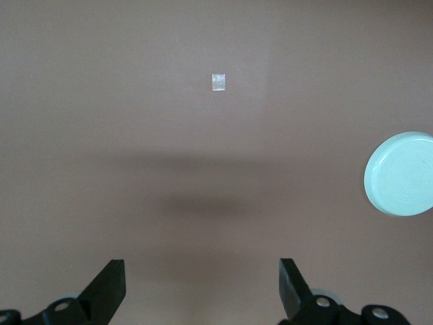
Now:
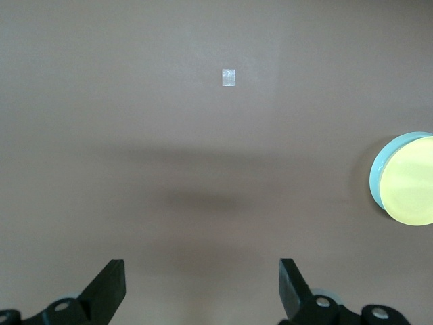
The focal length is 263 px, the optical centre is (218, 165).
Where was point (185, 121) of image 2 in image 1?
[177, 126]
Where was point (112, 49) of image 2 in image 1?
[102, 57]
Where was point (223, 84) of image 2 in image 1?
[213, 89]
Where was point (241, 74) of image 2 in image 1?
[231, 78]
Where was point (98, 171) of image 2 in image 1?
[92, 178]
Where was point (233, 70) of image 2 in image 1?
[223, 75]
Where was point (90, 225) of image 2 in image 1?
[85, 232]
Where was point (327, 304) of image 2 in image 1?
on the gripper
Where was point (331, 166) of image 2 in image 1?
[324, 167]
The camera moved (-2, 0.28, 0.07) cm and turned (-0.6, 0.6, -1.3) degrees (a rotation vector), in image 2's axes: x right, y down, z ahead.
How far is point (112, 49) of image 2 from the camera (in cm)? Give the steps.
Match in image 1: (102, 57)
Lens distortion: small
With the camera's turn undone = (102, 57) rotated by (0.6, -0.6, 1.3) degrees = (101, 51)
Disparity in x = 101 − 112 = -11 px
Pixels from centre = 101 − 218 = -117 px
Depth = (focal length × move right − pixels from centre × move ahead) / disparity = (263 × (-2) − (-117) × 0.07) / (-11) = (-526 − (-8.19)) / (-11) = -517.81 / (-11) = 47.1 cm
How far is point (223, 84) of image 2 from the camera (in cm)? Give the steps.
Match in image 1: (213, 89)
Lens distortion: small
With the camera's turn undone = (213, 89) rotated by (0.6, -0.6, 1.3) degrees = (212, 86)
Disparity in x = 212 − 223 = -11 px
Pixels from centre = 212 − 218 = -6 px
Depth = (focal length × move right − pixels from centre × move ahead) / disparity = (263 × (-2) − (-6) × 0.07) / (-11) = (-526 − (-0.42)) / (-11) = -525.58 / (-11) = 47.8 cm
